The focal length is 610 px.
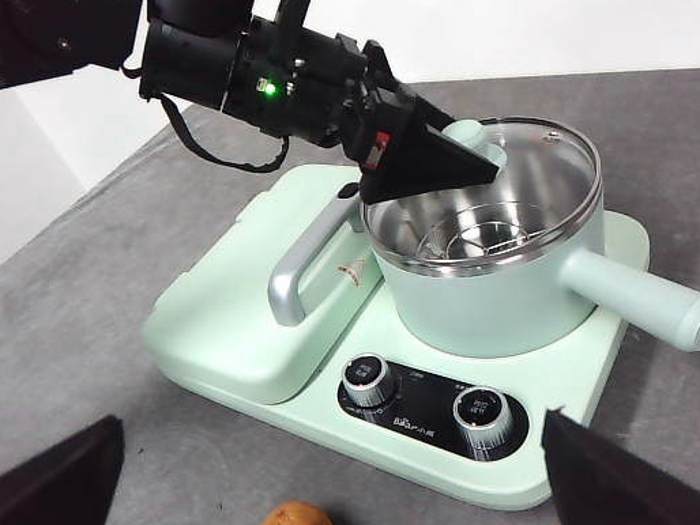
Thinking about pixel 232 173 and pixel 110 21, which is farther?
pixel 232 173

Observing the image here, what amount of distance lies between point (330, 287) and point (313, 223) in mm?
51

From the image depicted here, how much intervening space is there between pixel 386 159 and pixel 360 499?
0.786 feet

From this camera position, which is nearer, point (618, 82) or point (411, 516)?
point (411, 516)

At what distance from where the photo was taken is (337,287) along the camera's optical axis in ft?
1.57

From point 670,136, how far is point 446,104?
0.28 metres

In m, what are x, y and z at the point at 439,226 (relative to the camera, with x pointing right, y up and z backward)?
(0.065, 0.026, -0.452)

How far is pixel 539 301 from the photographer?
1.259ft

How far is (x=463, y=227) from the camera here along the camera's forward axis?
0.45 meters

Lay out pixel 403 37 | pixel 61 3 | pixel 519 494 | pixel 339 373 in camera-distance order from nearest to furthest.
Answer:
pixel 61 3
pixel 519 494
pixel 339 373
pixel 403 37

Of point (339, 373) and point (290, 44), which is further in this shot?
point (339, 373)

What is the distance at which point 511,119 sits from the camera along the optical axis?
1.470 feet

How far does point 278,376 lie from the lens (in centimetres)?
43.9

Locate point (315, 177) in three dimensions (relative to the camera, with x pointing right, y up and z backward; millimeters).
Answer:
(-34, 83, -603)

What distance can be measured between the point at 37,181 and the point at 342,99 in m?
1.38

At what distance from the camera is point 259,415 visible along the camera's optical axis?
471 millimetres

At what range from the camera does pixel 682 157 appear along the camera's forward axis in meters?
0.59

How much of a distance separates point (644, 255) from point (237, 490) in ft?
1.14

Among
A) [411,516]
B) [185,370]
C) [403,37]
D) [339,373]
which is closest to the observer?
[411,516]

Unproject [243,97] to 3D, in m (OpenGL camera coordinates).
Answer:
(-0.059, 0.092, -0.343)

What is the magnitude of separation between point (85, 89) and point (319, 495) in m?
1.11

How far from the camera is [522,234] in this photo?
440 mm

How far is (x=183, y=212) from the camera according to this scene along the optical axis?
826mm
